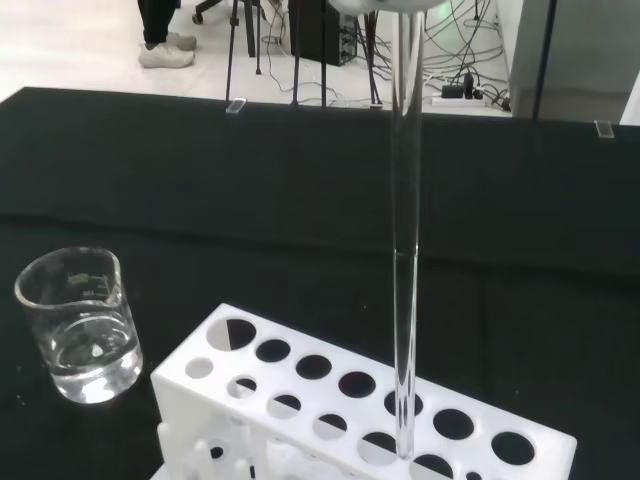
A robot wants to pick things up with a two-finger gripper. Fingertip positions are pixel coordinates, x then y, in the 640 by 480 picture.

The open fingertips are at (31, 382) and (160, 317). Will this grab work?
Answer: No

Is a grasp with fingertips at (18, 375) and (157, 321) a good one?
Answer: No

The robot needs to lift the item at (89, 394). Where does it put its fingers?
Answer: [[9, 329], [141, 287]]

